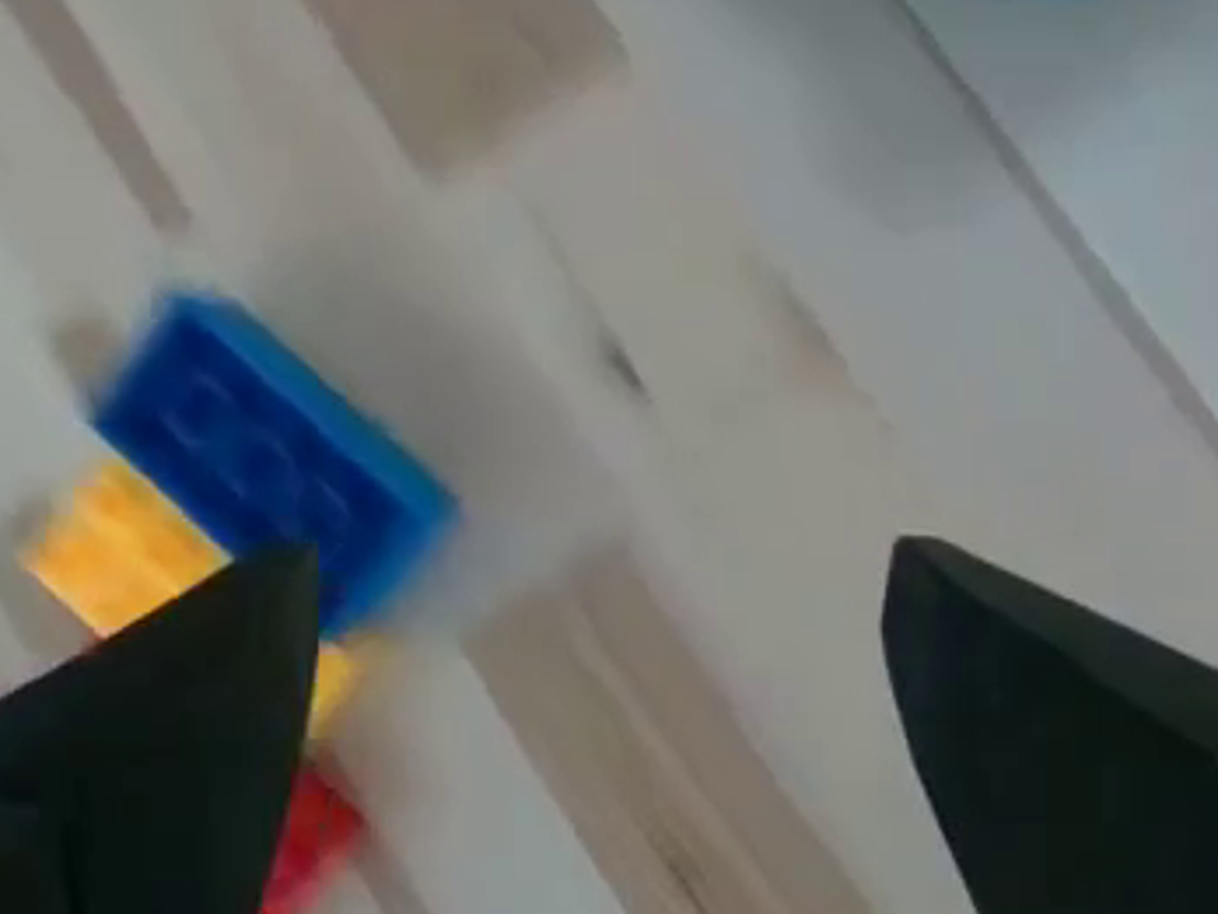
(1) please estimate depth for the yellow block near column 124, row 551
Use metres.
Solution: about 0.214 m
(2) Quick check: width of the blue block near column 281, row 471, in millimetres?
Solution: about 34 mm
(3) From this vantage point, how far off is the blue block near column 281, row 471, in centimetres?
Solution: about 20.6 cm
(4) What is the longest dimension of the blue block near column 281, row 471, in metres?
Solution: about 0.064 m
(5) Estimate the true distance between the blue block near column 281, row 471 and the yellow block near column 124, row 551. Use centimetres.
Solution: about 3.6 cm
